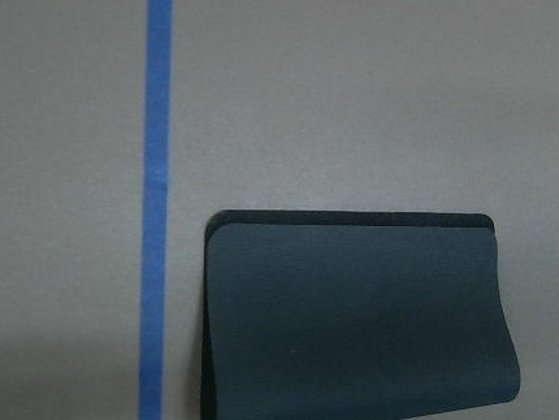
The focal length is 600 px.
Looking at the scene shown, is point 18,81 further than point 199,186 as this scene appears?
No

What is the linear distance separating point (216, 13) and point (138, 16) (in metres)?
0.033

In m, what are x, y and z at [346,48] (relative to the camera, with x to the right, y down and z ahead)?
(0.031, -0.076, 0.287)

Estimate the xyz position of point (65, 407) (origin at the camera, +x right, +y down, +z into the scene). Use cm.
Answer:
(-8.6, 7.9, 23.5)

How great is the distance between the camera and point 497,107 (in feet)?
1.090

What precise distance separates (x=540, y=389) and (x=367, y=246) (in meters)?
0.161

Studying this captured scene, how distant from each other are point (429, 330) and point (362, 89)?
0.125m

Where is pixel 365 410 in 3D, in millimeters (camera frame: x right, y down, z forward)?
(40, 94, 276)

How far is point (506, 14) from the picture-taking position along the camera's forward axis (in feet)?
1.089

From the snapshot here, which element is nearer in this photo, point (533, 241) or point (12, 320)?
point (12, 320)

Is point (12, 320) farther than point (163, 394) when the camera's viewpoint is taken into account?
No

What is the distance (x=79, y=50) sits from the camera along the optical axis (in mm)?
233

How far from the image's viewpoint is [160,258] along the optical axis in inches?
9.87

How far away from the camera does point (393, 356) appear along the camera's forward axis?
288 mm

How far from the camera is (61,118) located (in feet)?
0.756

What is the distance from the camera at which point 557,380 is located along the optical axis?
1.197ft

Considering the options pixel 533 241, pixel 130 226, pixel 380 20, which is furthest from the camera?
pixel 533 241

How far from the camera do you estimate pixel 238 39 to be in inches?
10.32

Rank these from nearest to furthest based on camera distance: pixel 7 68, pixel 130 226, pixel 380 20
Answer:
1. pixel 7 68
2. pixel 130 226
3. pixel 380 20

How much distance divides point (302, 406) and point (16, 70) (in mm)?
180

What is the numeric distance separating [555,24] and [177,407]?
0.293m

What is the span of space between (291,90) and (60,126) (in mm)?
102

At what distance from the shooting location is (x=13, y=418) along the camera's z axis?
0.741ft
